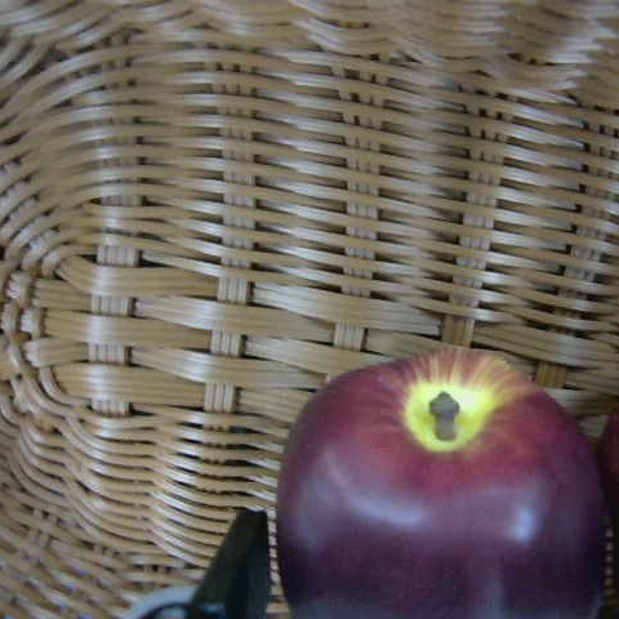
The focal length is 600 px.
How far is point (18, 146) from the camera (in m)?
0.159
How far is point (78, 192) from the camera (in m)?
0.163
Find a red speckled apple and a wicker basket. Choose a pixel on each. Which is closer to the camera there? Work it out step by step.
Red speckled apple: at (440, 493), depth ≈ 12.3 cm
Wicker basket: at (245, 200), depth ≈ 16.4 cm
Depths: 12.3 < 16.4
Closer to the camera: red speckled apple
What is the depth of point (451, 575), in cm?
11.8
